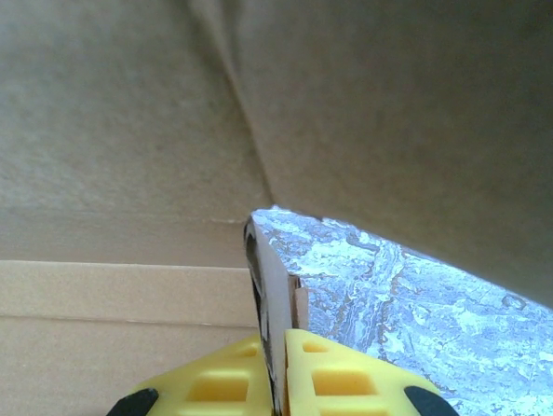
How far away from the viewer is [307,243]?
27.4 cm

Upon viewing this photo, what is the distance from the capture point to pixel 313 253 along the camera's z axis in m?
0.268

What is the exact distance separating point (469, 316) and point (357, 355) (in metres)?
0.190

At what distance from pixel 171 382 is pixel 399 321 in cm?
19.3

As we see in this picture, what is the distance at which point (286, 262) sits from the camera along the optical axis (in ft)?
0.864

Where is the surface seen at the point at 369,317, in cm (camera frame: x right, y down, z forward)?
(5.9, 7.0, 23.1)

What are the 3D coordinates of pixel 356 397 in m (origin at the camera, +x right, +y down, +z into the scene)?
(0.013, 0.032, 0.061)

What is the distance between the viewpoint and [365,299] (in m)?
0.240

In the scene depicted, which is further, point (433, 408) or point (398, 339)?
point (398, 339)

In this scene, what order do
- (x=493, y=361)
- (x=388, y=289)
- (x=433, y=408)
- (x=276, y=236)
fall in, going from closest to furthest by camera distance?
(x=433, y=408) → (x=493, y=361) → (x=388, y=289) → (x=276, y=236)

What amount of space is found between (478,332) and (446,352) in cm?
2.6

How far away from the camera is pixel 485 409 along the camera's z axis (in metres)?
0.192

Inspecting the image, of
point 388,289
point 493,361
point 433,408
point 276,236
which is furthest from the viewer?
point 276,236

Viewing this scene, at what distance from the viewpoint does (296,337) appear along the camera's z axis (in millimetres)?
86

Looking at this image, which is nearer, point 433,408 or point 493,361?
point 433,408

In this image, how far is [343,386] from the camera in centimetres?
7.2

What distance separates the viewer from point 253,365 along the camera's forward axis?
0.240 feet

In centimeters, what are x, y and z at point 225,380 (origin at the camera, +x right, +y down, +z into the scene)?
(-1.0, 3.4, 7.2)

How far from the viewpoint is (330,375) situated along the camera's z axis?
0.233 ft

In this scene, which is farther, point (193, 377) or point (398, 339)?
point (398, 339)

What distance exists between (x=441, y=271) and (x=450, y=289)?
0.046 ft

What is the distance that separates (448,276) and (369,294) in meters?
0.058

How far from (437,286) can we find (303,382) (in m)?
0.208
